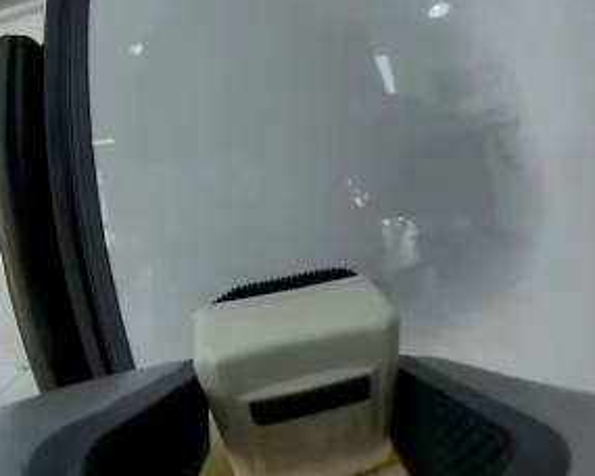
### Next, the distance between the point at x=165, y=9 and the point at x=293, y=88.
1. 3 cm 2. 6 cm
2

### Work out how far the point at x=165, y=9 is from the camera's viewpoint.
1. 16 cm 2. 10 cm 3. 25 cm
2

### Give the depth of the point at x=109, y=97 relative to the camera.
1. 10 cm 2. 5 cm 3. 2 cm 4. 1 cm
1

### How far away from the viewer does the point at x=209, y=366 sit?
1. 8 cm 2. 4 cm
1

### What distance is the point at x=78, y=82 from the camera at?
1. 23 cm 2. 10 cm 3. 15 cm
2

